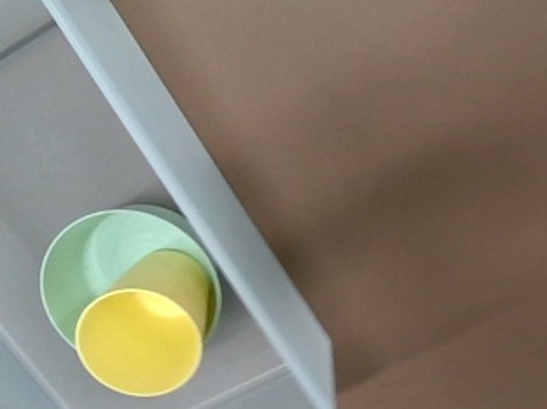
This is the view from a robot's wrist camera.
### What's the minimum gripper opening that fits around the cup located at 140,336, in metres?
0.098 metres

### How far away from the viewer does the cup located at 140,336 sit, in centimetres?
Roughly 44.4 centimetres.

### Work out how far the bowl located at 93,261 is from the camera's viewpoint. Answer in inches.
Its depth is about 19.8 inches.

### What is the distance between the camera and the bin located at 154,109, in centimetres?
The camera is 40.9 centimetres from the bin located at 154,109.

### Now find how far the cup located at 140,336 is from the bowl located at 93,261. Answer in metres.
It's about 0.092 metres.

